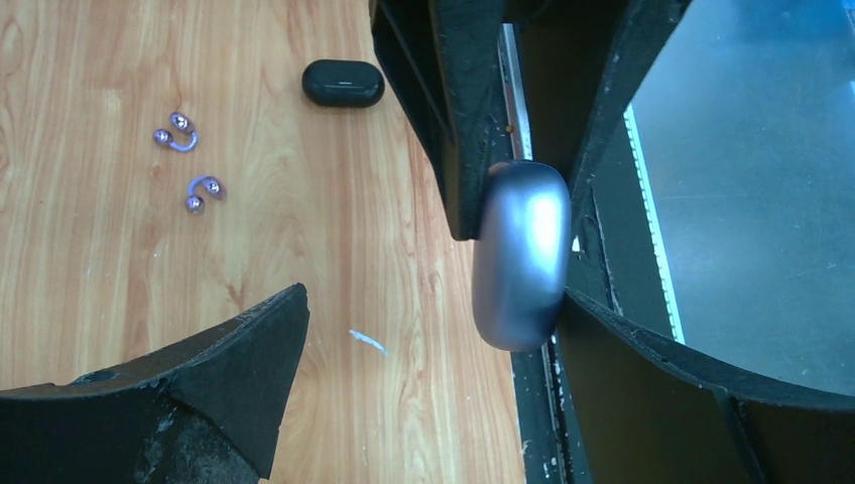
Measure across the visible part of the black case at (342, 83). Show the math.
True size ≈ 3.8 cm
Edges: (342, 106), (344, 60)
Apparent size = sqrt((344 - 342)^2 + (106 - 60)^2) = 46 px
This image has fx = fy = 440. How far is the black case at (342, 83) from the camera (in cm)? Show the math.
Distance = focal length * true size / apparent size = 440 * 3.8 / 46 = 36.3 cm
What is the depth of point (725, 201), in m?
0.442
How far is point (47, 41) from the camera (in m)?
0.325
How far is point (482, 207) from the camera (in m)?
0.136
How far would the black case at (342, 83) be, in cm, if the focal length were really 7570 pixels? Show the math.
Distance = focal length * true size / apparent size = 7570 * 3.8 / 46 = 625.3 cm
